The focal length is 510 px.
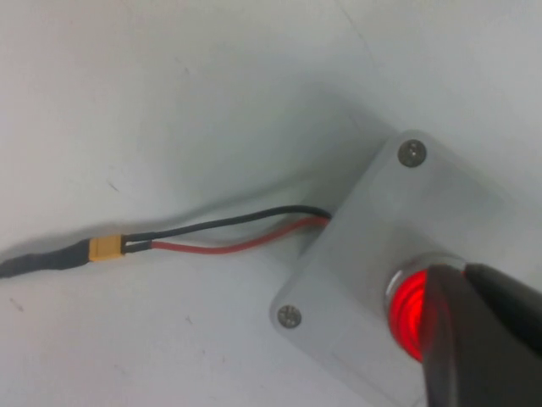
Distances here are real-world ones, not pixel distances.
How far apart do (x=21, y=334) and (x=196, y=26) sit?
16.3 cm

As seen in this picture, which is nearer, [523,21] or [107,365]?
[523,21]

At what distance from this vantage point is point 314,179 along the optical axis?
20.6 cm

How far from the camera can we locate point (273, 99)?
0.21m

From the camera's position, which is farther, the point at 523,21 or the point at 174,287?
the point at 174,287

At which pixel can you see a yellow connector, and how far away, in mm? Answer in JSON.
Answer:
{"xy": [107, 248], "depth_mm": 224}

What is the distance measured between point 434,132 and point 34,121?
171 millimetres

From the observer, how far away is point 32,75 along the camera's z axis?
9.02 inches

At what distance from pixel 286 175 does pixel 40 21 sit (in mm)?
128

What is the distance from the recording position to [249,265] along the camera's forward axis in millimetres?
216

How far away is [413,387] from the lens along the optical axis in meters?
0.14

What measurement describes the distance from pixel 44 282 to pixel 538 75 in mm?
222

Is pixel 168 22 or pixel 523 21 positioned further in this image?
pixel 168 22

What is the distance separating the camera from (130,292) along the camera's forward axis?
0.23m

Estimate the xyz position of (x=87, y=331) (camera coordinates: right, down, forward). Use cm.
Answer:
(-8.1, 5.6, 23.6)

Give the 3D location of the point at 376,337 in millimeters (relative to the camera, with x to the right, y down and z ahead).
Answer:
(31, 36, 144)

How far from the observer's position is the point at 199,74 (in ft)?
0.70

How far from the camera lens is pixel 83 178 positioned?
22.8cm

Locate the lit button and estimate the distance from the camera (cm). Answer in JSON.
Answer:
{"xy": [408, 308], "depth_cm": 12.7}
